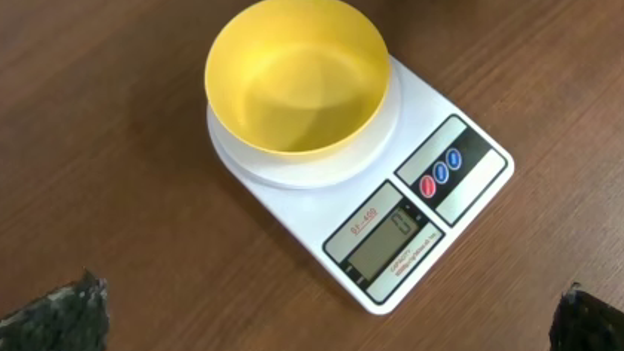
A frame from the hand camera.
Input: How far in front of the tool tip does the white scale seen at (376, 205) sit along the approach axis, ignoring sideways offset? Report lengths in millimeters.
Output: 212 millimeters
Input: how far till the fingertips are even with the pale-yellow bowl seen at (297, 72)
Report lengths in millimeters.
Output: 273 millimeters
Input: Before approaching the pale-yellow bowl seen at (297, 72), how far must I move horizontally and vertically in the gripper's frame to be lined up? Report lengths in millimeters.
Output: 29 millimeters left, 39 millimeters down
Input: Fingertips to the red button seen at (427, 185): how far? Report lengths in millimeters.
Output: 257 millimeters
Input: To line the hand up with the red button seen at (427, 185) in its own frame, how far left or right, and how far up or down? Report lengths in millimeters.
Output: 65 millimeters right, 107 millimeters down
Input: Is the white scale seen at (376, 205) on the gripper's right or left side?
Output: Right
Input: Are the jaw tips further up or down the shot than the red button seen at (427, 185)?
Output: Down
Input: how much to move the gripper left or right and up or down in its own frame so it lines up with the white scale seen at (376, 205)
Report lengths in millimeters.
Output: 28 millimeters right, 116 millimeters down
